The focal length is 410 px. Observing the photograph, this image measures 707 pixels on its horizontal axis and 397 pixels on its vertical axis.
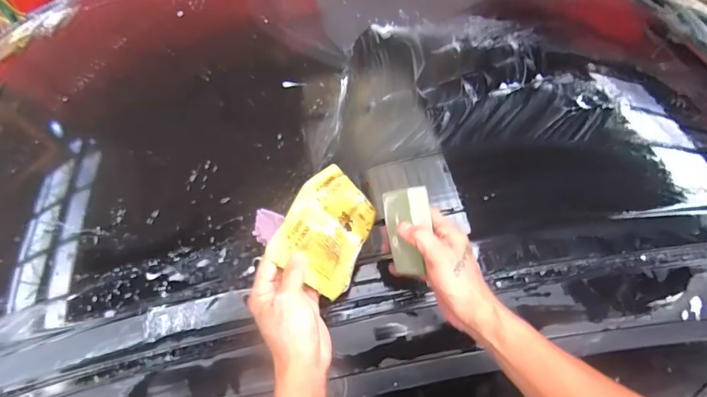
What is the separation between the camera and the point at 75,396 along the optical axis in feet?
1.791

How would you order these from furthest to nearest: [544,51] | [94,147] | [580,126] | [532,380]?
1. [94,147]
2. [544,51]
3. [580,126]
4. [532,380]

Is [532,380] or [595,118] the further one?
[595,118]

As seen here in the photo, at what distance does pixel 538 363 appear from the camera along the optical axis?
374 millimetres

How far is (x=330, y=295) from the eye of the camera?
0.481 m

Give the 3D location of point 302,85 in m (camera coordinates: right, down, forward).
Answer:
(-0.098, -0.217, 0.789)

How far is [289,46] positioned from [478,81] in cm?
39.2

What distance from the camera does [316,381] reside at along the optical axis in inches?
15.47

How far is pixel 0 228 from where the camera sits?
1103 millimetres

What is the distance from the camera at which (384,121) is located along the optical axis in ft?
2.418

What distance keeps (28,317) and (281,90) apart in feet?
1.770

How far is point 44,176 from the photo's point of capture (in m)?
1.290

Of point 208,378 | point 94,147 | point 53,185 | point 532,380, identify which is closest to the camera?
point 532,380

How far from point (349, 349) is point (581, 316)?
326 mm

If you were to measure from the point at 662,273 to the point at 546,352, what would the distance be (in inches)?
13.82

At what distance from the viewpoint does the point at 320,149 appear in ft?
2.309

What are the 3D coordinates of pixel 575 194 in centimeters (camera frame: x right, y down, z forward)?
(37.6, -0.7, 69.7)

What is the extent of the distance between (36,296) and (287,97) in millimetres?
927

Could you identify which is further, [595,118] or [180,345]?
[595,118]

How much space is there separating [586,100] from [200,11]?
85.4 centimetres

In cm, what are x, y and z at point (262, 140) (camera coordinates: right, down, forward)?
(-15.7, -10.0, 71.0)

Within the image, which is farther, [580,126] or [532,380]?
[580,126]

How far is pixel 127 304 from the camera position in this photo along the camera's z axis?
590 mm
